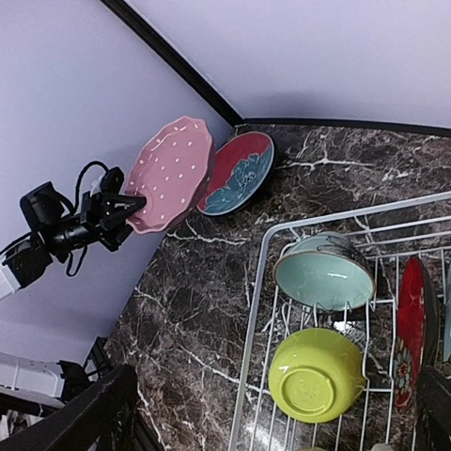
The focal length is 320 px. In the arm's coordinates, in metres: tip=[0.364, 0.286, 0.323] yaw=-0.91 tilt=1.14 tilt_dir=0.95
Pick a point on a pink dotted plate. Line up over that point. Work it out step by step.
Pink dotted plate: pixel (172, 171)
Spot straight below the gripper: (421, 401)
Gap right in the picture ≈ -0.257 m
Gap up in the picture ≈ 0.330 m
Picture right, in the arm's axes = (cos(yaw), sin(yaw)) = (cos(-0.91), sin(-0.91)) = (0.614, -0.790)
Picture up, in the arm's axes = (-sin(yaw), cos(yaw)) = (0.790, 0.614)
Move = gap right × picture right + gap up × picture up = -0.257 × (0.614, -0.790) + 0.330 × (0.790, 0.614) = (0.103, 0.406) m
New position = tip + move = (0.364, 0.286) + (0.103, 0.406) = (0.467, 0.692) m
Distance to move = √(0.103² + 0.406²) = 0.419 m
Lined up before the move (within 0.02 m)? 0.419 ≥ 0.02, so no
